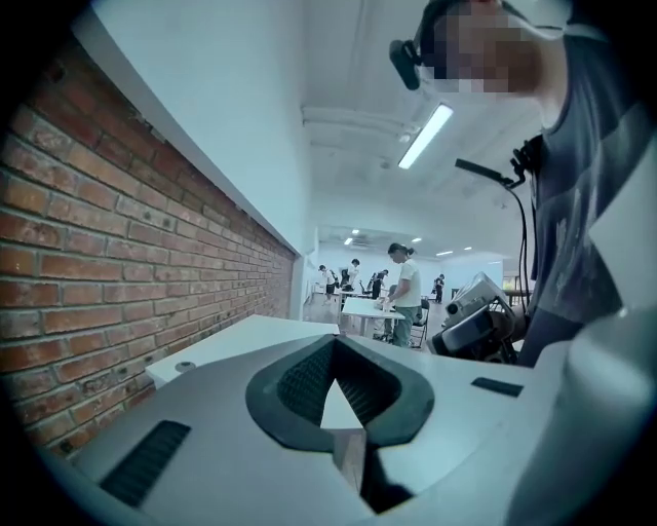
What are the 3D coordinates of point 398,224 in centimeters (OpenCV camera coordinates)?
(143.4, -78.4, 310.0)

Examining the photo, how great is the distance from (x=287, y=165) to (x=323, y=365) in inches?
60.38

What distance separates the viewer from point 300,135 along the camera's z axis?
1420mm

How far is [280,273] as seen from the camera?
6.489ft

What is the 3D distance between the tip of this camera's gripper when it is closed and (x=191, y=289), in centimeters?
72.5

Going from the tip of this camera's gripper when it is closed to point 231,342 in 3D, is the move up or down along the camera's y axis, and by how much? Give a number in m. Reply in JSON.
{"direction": "down", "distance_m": 0.287}

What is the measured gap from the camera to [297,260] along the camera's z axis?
2.791 m

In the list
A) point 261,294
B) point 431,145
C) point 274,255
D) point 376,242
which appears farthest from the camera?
point 376,242

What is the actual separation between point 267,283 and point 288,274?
99.9 cm

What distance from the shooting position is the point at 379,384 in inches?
2.51

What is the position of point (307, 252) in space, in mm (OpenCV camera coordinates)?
(-455, -172, 2905)

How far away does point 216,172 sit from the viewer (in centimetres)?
45.3

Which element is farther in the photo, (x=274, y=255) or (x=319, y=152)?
(x=319, y=152)

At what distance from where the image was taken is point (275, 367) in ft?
0.208

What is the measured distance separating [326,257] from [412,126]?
397.6 cm

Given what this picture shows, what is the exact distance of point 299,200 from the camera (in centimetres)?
194.1

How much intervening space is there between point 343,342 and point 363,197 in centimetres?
333.6

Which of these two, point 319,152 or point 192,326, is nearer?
point 192,326

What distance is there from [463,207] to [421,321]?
3304 mm

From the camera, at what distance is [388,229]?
10.079 feet

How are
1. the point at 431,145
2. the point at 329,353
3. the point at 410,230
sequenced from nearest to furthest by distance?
the point at 329,353 < the point at 431,145 < the point at 410,230

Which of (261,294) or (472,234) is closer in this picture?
(261,294)

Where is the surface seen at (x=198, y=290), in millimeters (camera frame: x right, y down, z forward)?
(-593, 130, 561)

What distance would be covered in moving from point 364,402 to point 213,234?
2.770 ft

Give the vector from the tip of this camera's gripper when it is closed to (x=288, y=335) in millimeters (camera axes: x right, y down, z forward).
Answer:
(-226, 328, 625)

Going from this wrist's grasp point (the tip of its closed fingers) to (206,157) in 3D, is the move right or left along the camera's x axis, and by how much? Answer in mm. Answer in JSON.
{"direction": "left", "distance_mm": 419}

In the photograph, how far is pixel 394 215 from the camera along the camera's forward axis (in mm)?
3110
